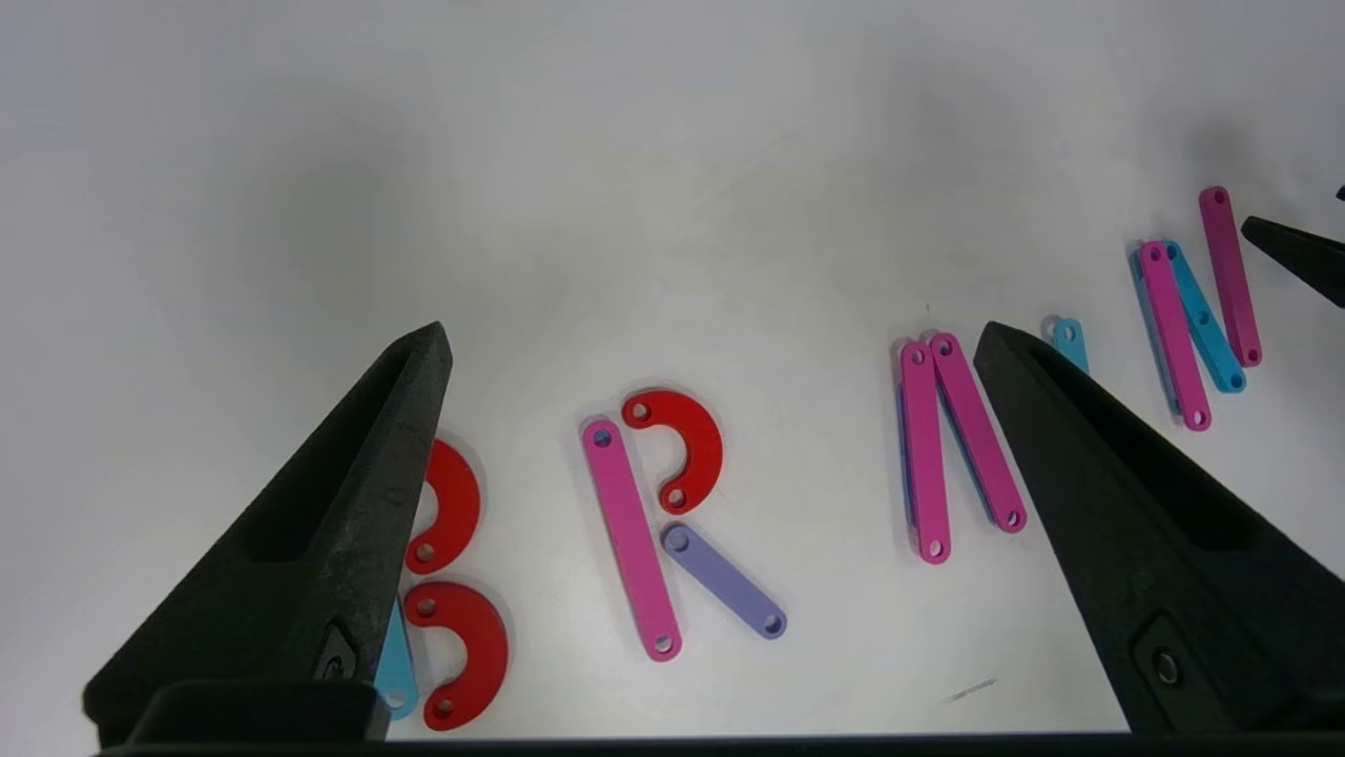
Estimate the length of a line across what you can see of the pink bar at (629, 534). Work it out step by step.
True size ~ 13.2 cm
Endpoints: (596, 421), (667, 660)
Apparent size = sqrt((667 - 596)**2 + (660 - 421)**2) = 249 px
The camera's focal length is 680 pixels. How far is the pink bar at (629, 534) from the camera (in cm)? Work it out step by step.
Distance from the camera = focal length * true size / apparent size = 680 * 13.2 / 249 = 36.0 cm
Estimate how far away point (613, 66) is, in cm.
38.0
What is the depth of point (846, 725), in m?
0.388
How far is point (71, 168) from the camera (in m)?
0.319
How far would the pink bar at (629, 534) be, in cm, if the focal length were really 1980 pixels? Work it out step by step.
Distance from the camera = focal length * true size / apparent size = 1980 * 13.2 / 249 = 105.0 cm
